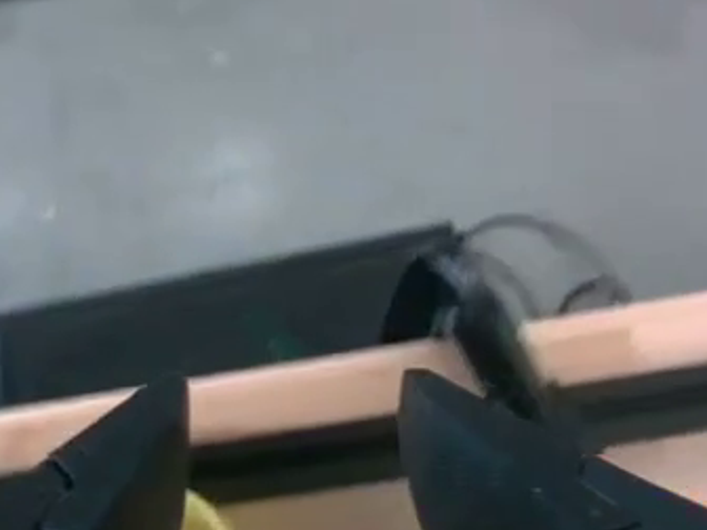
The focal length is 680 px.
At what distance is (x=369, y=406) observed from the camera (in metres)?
0.221

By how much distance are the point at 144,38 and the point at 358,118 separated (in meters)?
0.446

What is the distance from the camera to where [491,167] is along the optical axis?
118.4cm

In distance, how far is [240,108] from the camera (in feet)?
4.004

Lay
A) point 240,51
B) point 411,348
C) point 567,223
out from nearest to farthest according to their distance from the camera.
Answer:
point 411,348
point 567,223
point 240,51

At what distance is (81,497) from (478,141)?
1.185 meters

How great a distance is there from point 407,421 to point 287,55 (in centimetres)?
123.8

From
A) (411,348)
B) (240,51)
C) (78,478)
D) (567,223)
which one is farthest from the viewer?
(240,51)

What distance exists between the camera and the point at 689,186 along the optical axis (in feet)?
3.863

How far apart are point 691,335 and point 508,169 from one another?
0.975m

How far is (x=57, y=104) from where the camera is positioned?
121.7 centimetres

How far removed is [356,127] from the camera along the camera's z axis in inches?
47.59

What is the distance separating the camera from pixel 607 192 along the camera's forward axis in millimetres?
1171

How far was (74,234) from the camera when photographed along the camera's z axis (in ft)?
3.667

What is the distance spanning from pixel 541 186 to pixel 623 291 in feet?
0.681

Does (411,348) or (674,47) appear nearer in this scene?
(411,348)

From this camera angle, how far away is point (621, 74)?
4.127ft

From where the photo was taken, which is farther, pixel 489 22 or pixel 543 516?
pixel 489 22

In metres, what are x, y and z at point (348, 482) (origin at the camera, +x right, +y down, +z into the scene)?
(-0.002, 0.068, 0.213)

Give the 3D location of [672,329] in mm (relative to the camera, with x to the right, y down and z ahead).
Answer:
(101, 21, 238)

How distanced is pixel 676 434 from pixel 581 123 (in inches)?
42.30

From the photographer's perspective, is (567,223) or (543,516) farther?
(567,223)

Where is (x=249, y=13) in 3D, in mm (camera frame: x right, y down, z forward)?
(-200, -476, 1299)
